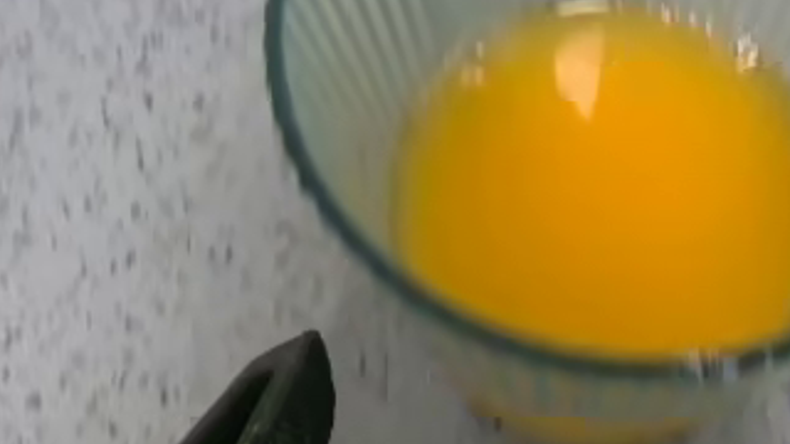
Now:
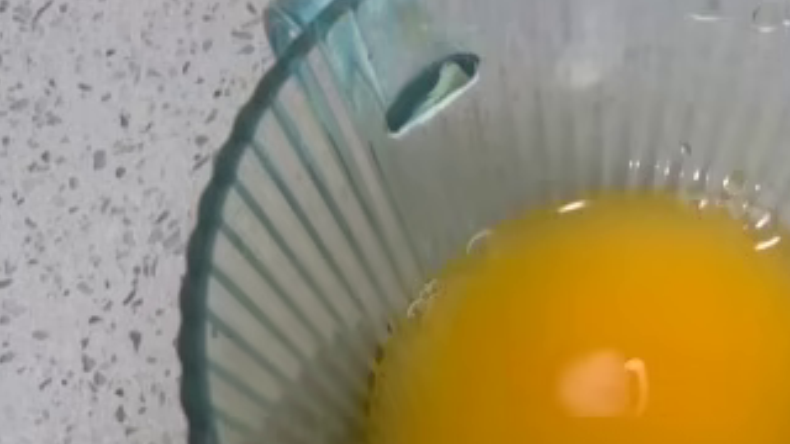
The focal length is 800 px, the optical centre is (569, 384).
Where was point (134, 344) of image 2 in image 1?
[150, 101]
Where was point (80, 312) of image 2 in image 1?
[100, 74]
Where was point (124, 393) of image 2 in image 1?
[144, 142]
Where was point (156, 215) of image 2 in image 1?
out of view
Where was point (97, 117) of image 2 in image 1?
out of view
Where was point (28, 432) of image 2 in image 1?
[62, 175]
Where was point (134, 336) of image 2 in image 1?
[149, 95]
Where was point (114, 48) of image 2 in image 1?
out of view
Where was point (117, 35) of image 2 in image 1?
out of view
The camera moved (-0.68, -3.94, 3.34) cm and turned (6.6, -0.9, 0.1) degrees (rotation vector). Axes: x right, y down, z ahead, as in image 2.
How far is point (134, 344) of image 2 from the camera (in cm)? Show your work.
Same point in image 1: (150, 101)
Lens distortion: small
With the camera's turn undone = (150, 101) rotated by (-6.6, 0.9, -0.1) degrees = (179, 204)
Parallax in y = 204 - 344 = -140 px
Pixels from centre = 204 - 384 = -180 px
Depth = (focal length * move down - pixels from centre * move ahead) / parallax = (800 * (-3.94) - (-180) * 3.34) / (-140) = (-3152 - (-601.2)) / (-140) = -2550.8 / (-140) = 18.2 cm
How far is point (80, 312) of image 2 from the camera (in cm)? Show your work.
Same point in image 1: (100, 74)
Lens distortion: small
With the camera's turn undone = (100, 74) rotated by (-6.6, 0.9, -0.1) degrees = (133, 179)
Parallax in y = 179 - 312 = -133 px
Pixels from centre = 179 - 384 = -205 px
Depth = (focal length * move down - pixels from centre * move ahead) / parallax = (800 * (-3.94) - (-205) * 3.34) / (-133) = (-3152 - (-684.7)) / (-133) = -2467.3 / (-133) = 18.6 cm
